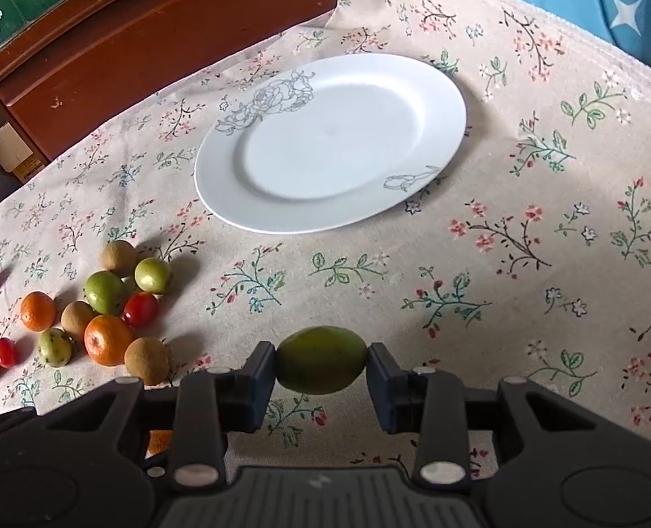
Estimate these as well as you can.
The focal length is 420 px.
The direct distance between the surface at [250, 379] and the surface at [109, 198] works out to 31.6 centimeters.
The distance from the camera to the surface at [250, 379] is 10.3 centimeters.
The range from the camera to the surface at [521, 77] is 23.3 centimeters.
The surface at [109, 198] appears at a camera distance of 34.7 centimeters.
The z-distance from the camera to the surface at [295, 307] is 23.0 centimeters.
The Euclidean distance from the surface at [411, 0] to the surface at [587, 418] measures 35.4 centimeters.
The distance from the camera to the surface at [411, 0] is 30.6 centimeters.
